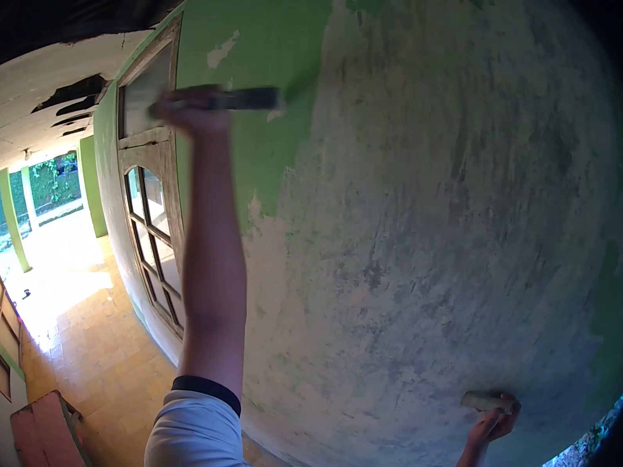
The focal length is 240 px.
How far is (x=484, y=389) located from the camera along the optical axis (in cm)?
25.3

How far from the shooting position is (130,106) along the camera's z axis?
2.422ft

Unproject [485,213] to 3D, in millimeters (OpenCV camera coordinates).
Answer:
(198, -26, 218)

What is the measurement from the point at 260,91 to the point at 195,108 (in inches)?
3.91

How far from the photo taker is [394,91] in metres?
0.232

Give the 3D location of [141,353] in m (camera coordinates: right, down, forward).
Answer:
(-1.685, 1.198, 1.720)

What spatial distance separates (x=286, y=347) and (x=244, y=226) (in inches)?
11.52

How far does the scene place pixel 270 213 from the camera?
398 mm

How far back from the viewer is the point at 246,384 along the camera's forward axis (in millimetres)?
762

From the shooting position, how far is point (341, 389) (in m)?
0.450

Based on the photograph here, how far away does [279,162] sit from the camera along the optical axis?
35.6cm

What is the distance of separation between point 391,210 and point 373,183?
4.0 cm

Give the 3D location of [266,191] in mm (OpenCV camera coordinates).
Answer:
(-73, -70, 388)

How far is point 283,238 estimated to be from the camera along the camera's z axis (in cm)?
40.2

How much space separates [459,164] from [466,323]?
0.207m

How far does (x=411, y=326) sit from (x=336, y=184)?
230 mm

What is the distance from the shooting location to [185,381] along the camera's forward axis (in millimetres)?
200
